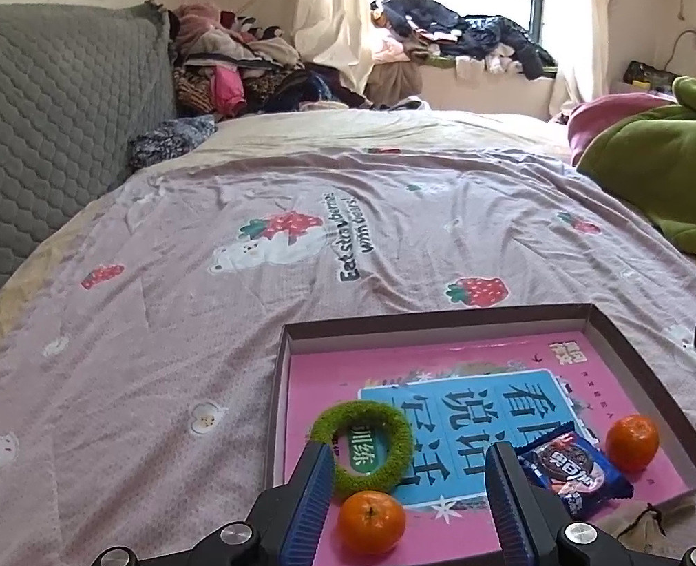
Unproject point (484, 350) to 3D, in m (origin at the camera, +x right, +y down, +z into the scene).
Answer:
(0.121, 0.059, 0.362)

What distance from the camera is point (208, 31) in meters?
1.592

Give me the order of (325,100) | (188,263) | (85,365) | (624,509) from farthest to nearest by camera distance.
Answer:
(325,100)
(188,263)
(85,365)
(624,509)

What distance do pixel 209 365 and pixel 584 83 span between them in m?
2.919

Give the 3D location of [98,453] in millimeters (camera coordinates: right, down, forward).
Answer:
(-202, 123, 274)

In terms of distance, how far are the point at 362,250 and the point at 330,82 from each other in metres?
1.875

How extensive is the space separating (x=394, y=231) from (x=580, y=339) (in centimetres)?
29.0

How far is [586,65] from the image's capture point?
88.00 inches

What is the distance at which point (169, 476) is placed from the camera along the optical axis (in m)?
0.259

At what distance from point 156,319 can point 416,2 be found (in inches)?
122.24

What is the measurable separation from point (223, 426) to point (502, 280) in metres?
0.341

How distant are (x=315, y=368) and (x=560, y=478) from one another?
0.215 meters

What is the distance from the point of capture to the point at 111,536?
216mm

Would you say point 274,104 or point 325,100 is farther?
point 325,100

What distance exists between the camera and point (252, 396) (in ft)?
1.070

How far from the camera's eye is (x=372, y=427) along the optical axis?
0.974 ft

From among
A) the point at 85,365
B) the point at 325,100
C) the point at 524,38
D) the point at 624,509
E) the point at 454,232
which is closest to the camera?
the point at 624,509

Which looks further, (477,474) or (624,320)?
(624,320)

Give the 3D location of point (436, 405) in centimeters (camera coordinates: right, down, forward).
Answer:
(6.6, 9.3, 31.0)

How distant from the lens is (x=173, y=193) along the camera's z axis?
753mm

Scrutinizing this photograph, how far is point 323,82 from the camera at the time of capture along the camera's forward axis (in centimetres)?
192.5

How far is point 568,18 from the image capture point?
2.345 m

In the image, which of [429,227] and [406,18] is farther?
[406,18]
